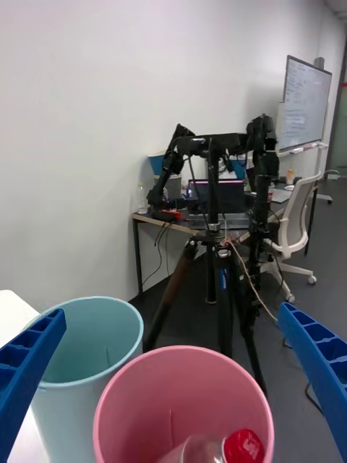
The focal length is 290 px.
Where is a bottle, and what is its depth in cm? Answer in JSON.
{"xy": [242, 445], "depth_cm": 25.4}
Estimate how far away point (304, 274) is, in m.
2.382
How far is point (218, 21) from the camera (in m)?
2.223
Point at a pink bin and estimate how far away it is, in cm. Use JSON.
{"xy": [151, 406], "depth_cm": 35.1}
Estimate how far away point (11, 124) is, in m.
1.279
